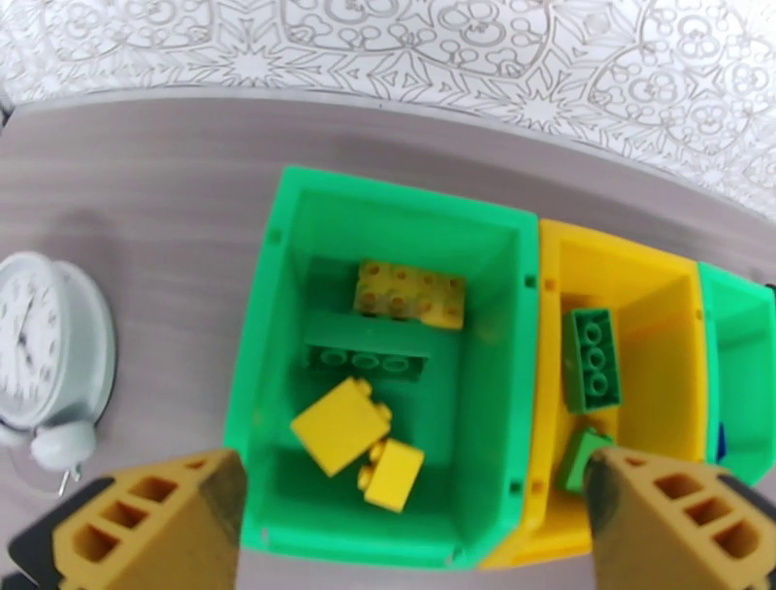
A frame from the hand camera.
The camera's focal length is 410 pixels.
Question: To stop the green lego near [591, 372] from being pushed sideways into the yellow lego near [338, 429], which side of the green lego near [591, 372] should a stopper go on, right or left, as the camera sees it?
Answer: Left

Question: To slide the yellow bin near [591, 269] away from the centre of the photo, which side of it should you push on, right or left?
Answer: Left

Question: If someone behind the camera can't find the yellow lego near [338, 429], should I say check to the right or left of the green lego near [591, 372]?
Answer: Left

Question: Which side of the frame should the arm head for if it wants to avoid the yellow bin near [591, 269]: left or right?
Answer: Left

